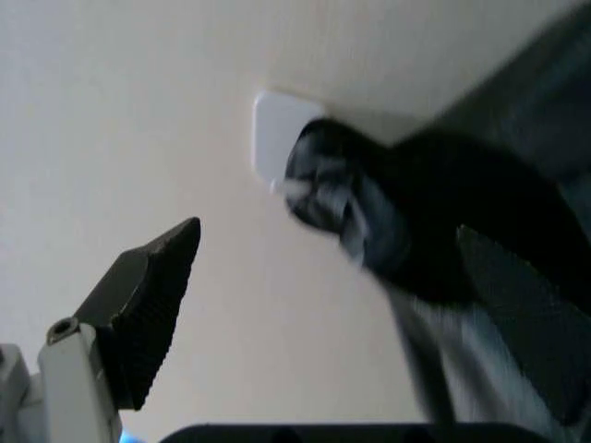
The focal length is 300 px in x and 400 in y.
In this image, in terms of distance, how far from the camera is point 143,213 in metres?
0.287

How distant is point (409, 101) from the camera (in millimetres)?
168

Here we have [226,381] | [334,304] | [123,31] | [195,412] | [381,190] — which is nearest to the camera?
[381,190]

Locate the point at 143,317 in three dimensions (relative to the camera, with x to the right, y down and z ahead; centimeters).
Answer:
(-3.9, 1.8, 7.8)

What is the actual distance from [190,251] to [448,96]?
0.473 feet

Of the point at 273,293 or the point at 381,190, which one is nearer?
the point at 381,190

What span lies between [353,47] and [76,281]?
1.335 ft

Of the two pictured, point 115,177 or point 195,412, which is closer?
point 115,177

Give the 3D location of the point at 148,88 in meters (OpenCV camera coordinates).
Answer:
(-0.108, -0.076, 0.223)

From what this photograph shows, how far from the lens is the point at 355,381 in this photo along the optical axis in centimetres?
30.0

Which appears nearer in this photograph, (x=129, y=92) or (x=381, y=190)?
(x=381, y=190)

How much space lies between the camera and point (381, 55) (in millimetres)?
161

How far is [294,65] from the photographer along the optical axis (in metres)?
0.175

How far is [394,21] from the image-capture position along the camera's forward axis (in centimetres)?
15.1

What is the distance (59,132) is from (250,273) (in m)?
0.208

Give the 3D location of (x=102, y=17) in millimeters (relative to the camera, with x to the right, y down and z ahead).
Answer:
(-135, -110, 212)

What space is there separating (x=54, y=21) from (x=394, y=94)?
0.255 metres

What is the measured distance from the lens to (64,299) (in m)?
0.415

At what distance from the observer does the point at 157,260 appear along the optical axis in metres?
0.086

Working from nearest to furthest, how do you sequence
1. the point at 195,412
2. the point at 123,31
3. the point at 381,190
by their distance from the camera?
1. the point at 381,190
2. the point at 123,31
3. the point at 195,412

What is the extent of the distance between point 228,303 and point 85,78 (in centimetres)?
19.1

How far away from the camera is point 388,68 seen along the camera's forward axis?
0.535 feet

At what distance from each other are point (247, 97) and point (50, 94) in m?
0.200
